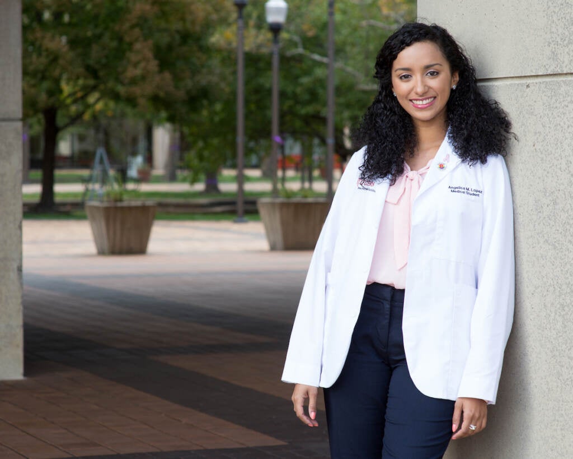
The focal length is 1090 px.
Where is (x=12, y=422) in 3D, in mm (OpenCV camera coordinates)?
(-1484, 1043, 5895)

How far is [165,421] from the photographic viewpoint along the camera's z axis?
5.94 m

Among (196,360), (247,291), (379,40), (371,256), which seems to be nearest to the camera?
(371,256)

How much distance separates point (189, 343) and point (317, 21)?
22.2m

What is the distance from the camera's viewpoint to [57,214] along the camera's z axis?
27016 mm

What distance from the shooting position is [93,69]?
26453mm

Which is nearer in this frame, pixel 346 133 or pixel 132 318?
pixel 132 318

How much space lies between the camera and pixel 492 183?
288 cm

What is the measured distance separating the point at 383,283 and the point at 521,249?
0.38m

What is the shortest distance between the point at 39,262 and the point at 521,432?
13.1m

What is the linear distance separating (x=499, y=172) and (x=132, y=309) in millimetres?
7970

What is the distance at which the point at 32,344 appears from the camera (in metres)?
8.52

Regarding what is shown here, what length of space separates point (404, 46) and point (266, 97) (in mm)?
27265

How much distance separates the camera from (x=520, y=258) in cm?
294

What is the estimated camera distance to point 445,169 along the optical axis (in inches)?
113

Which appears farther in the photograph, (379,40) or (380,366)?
(379,40)

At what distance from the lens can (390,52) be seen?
3.03 meters

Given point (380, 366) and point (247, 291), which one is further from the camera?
point (247, 291)

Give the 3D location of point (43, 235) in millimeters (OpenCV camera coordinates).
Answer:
(-4616, 117, 20703)

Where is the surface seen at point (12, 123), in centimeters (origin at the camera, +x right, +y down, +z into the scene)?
(-175, -68, 695)

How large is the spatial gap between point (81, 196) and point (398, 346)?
3198 centimetres

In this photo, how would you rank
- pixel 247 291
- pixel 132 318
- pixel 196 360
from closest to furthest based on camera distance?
pixel 196 360, pixel 132 318, pixel 247 291

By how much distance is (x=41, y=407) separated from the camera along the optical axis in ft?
20.7
